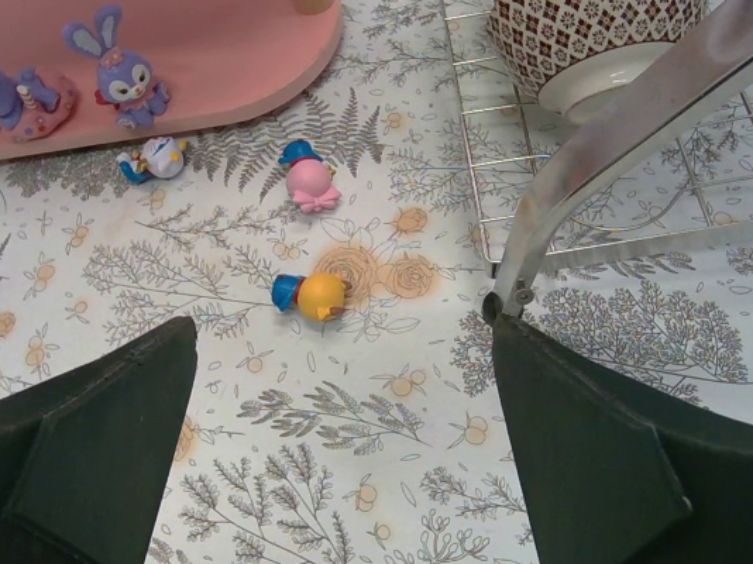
In reality, the yellow-hatted toy near [317, 293] is 1.0 inches wide.
End to end, the yellow-hatted toy near [317, 293] spans about 1.7 inches.
Measured from the camera, the blue hat near [286, 285] is 12.9 inches away.
The real-world distance between the patterned bowl near [578, 26] and the blue hat near [286, 285] is approximately 8.1 inches.
Given the yellow-hatted toy near [317, 293] and the patterned bowl, the farther one from the lens is the yellow-hatted toy.
